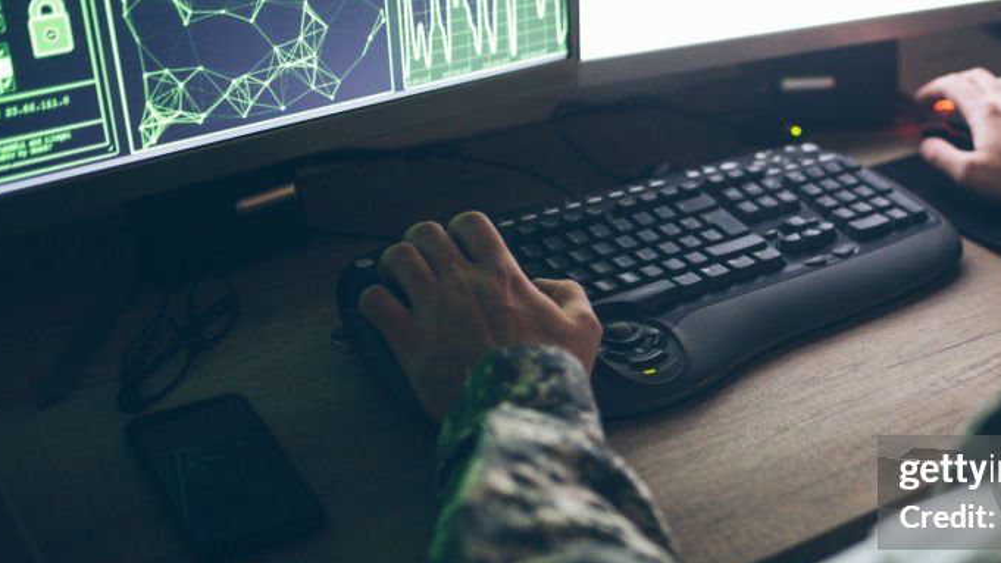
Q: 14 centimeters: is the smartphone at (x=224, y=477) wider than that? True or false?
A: False
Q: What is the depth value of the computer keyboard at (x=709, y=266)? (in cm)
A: Roughly 135.5 centimeters
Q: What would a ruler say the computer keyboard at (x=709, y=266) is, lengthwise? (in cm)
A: Roughly 45.3 centimeters
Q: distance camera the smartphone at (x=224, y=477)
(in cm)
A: Roughly 115.5 centimeters
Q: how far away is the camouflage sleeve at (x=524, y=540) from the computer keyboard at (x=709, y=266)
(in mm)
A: Roughly 371 millimeters
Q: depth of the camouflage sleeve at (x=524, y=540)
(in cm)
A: Roughly 103.6 centimeters
